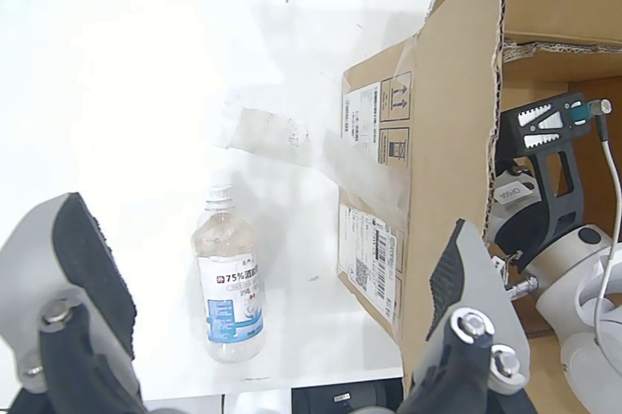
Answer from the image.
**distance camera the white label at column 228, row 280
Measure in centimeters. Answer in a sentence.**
Relative to the camera, the white label at column 228, row 280 sits at a depth of 35.1 cm.

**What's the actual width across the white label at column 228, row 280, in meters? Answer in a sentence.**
Side to side, the width of the white label at column 228, row 280 is about 0.056 m.

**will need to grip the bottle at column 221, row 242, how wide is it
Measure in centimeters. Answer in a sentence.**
The true width of the bottle at column 221, row 242 is 5.6 cm.

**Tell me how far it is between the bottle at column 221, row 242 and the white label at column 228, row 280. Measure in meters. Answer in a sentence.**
The distance from the bottle at column 221, row 242 to the white label at column 228, row 280 is 0.038 m.

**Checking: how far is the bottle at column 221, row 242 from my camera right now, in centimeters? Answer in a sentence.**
The camera sees the bottle at column 221, row 242 at a depth of 35.1 cm.

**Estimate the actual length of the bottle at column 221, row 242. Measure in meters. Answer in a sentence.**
The longest measurement of the bottle at column 221, row 242 is around 0.183 m.

